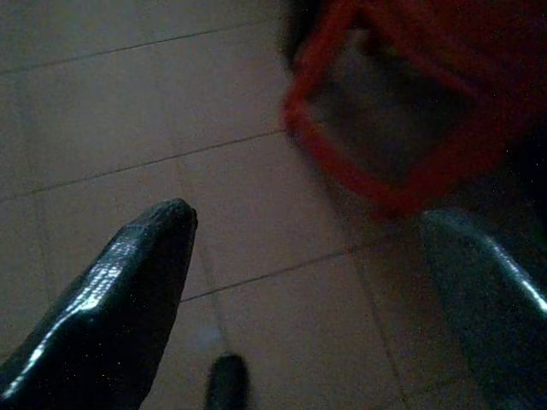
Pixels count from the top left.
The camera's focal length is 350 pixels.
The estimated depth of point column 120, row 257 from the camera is 2.6 in.
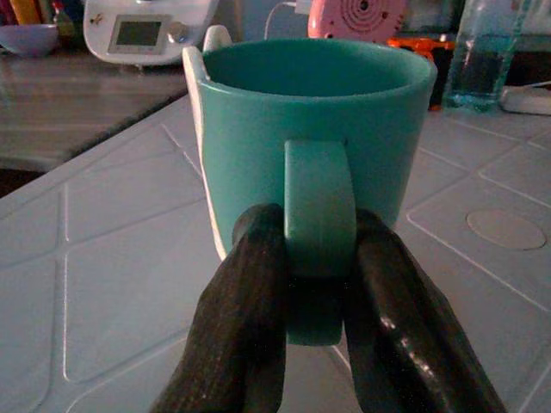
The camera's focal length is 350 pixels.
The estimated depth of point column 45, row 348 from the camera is 6.1 in.
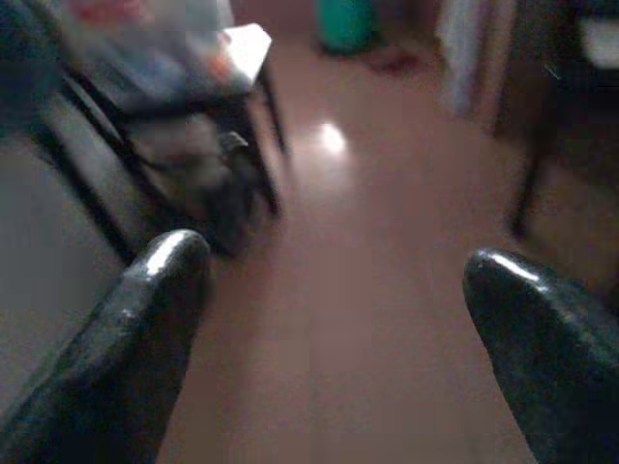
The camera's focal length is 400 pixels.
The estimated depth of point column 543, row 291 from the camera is 2.9 in.
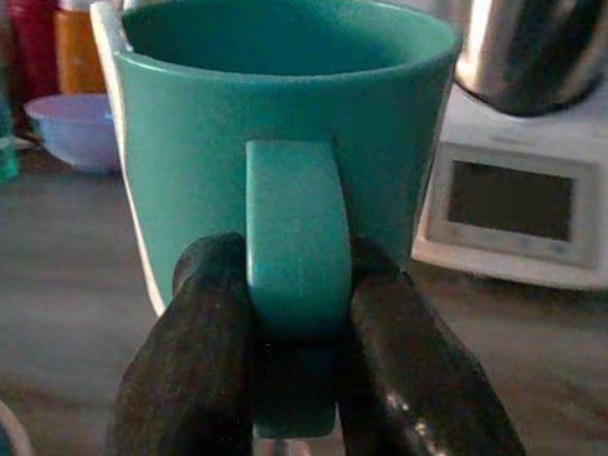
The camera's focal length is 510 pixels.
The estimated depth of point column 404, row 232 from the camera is 5.0 in.
